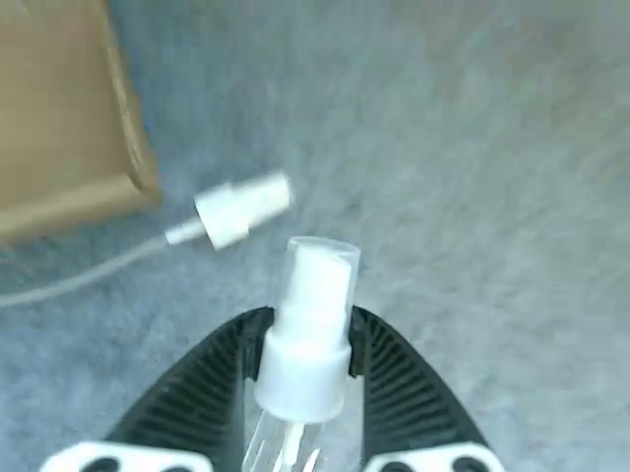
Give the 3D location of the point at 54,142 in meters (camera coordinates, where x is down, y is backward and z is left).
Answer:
(-0.042, -0.198, 0.121)

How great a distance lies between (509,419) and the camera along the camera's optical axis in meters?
0.217

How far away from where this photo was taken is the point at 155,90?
20.1 centimetres

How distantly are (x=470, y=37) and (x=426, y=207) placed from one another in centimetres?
8.3

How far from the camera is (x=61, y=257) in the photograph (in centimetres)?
19.9

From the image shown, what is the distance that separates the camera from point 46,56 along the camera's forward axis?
0.196 m

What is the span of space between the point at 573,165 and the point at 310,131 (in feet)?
0.425

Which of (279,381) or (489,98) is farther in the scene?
(489,98)

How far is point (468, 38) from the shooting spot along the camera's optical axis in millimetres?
211

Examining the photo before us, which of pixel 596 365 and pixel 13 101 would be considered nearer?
pixel 13 101

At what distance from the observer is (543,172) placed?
0.217 m

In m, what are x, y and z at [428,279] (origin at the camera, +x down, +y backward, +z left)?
(0.021, -0.213, -0.049)

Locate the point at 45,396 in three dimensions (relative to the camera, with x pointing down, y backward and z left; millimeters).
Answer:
(72, -198, 126)

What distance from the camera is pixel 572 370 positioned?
0.721 feet

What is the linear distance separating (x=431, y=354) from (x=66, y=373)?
0.168 meters

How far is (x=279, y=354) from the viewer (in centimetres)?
10.9

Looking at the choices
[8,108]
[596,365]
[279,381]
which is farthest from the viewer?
[596,365]

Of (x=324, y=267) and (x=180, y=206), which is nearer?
(x=324, y=267)

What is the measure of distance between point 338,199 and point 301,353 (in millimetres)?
111

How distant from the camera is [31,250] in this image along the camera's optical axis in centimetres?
19.7

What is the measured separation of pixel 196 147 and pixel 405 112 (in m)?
0.099

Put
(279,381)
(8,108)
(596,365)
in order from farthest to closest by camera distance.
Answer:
(596,365), (8,108), (279,381)

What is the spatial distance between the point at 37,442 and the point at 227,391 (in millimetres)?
161
